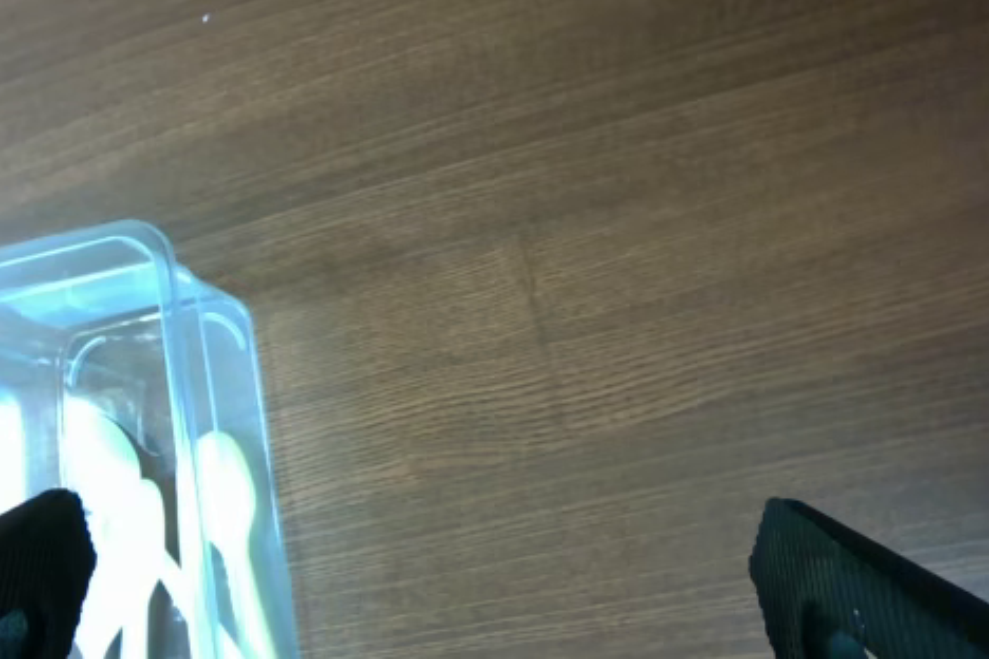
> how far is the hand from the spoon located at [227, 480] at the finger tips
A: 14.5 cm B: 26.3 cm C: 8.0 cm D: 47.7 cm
B
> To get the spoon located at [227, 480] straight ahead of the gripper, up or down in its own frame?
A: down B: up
A
